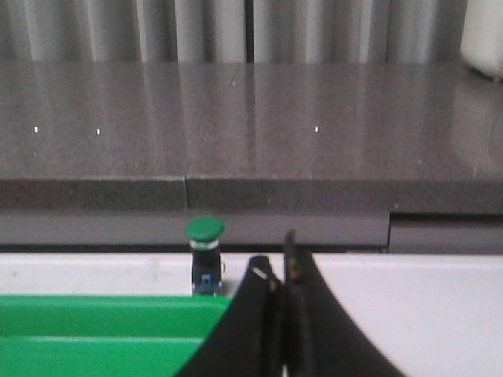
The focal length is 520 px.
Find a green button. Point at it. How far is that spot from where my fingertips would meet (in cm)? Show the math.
Where the fingertips would meet: at (285, 293), depth ≈ 11.7 cm
Green button: at (203, 229), depth ≈ 50.4 cm
Forward = object depth - fingertip depth = 50.4 - 11.7 = 38.7 cm
Right of the fingertips ≈ -6.9 cm
Down from the fingertips ≈ 4.4 cm
Straight-line distance = sqrt(forward^2 + right^2 + down^2) = sqrt(38.7^2 + (-6.9)^2 + 4.4^2) = 39.6 cm
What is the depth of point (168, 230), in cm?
60.3
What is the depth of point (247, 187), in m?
0.57
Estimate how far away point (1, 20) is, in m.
1.18
